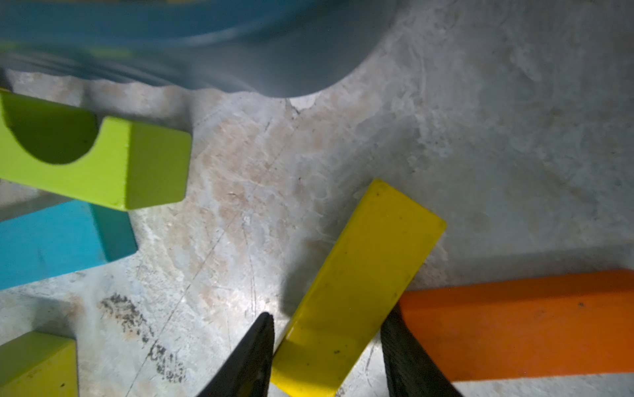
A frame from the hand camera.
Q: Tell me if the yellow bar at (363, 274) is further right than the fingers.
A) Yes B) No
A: A
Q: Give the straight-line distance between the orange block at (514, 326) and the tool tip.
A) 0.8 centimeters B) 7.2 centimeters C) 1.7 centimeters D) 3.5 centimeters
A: B
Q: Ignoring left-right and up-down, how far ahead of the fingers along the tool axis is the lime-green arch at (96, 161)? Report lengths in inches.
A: 0.4 inches
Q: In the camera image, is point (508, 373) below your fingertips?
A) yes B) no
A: A
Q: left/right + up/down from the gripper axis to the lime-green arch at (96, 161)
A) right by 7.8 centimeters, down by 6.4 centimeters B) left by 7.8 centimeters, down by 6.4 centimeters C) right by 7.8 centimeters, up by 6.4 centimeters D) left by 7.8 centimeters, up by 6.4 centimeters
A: D
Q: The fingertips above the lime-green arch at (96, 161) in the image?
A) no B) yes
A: A
